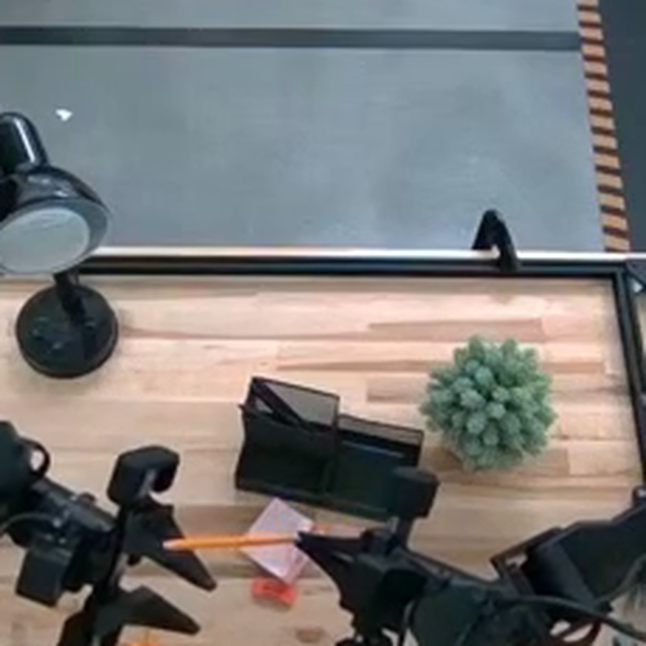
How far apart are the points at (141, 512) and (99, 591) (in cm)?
8.0
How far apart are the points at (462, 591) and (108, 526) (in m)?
0.274
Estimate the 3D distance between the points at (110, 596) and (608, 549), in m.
0.384
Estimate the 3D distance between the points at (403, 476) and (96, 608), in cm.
26.6
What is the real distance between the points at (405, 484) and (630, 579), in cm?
18.2
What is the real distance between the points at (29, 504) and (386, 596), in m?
0.290
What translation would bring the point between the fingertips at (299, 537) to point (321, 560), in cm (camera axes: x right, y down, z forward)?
1.9, 1.6, -2.3
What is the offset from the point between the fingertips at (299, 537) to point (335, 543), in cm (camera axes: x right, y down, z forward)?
3.1, 0.1, -2.9
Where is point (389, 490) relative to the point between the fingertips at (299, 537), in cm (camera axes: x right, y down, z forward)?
7.2, -4.9, -6.6
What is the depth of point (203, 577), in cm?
68.4
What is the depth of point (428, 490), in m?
0.748
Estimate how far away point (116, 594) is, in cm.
71.7
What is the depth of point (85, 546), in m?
0.689
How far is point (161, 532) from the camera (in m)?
0.707
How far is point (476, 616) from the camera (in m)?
0.627
